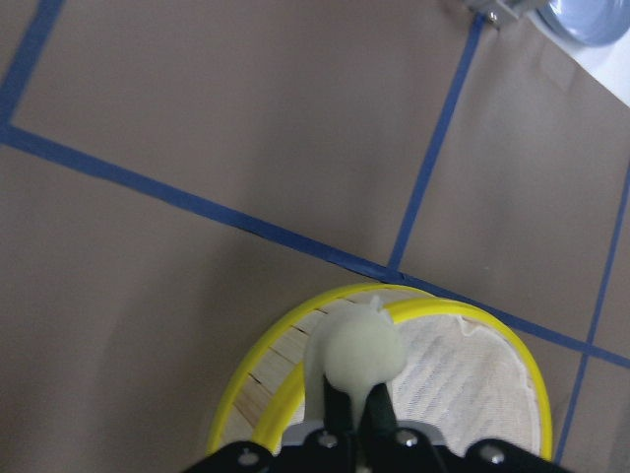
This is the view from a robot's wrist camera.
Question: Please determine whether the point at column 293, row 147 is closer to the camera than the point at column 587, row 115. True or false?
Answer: True

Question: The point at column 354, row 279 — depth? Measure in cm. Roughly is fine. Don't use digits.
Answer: Thirty-one centimetres

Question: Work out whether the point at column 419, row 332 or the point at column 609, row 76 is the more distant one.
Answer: The point at column 609, row 76

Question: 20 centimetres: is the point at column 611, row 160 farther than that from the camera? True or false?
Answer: True

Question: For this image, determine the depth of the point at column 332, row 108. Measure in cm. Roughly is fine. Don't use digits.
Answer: Twenty-nine centimetres

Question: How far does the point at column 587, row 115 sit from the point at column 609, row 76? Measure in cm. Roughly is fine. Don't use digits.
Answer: Ten centimetres

